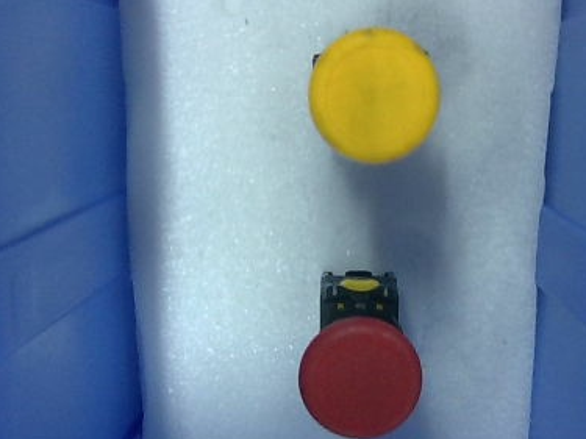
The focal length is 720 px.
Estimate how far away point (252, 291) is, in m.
0.283
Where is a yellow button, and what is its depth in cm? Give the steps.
Position in the image: (374, 82)
Opposite edges: (374, 28), (374, 163)
Size in the image = 163 - 28 = 135 px
Actual size ≈ 3.9 cm
Distance = focal length * actual size / size in the image = 720 * 3.9 / 135 = 20.8 cm
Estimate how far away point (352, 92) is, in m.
0.209
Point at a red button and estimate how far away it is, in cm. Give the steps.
Position in the image: (361, 369)
Opposite edges: (299, 378), (421, 378)
Size in the image = 421 - 299 = 122 px
Actual size ≈ 3.8 cm
Distance = focal length * actual size / size in the image = 720 * 3.8 / 122 = 22.4 cm
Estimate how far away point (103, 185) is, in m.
0.258
